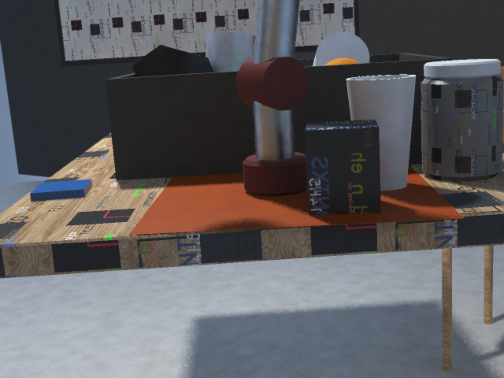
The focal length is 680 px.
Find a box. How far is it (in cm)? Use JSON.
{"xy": [342, 167], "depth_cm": 58.5}
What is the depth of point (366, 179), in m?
0.58
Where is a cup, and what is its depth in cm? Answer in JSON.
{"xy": [390, 119], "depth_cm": 65.1}
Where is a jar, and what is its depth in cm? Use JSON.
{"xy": [462, 120], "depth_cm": 67.4}
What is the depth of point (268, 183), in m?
0.67
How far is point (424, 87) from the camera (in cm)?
70.0
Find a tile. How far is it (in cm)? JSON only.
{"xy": [61, 190], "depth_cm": 73.4}
